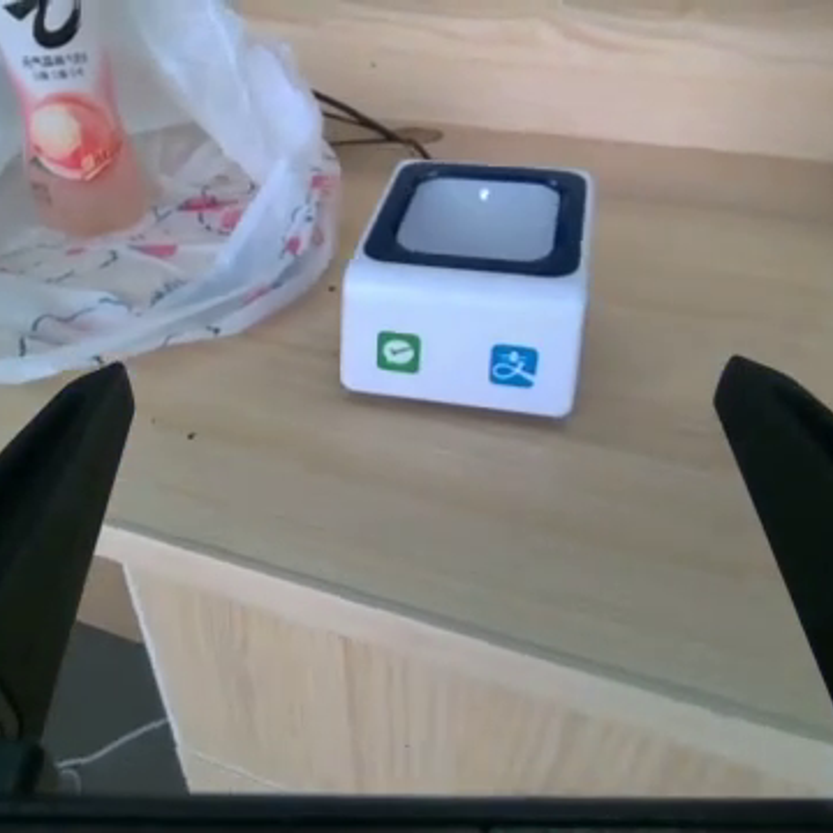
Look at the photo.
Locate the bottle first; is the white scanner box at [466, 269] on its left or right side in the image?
Right
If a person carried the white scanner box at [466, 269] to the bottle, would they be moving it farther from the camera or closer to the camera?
Farther
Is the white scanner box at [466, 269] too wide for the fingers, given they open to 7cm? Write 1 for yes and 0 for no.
1
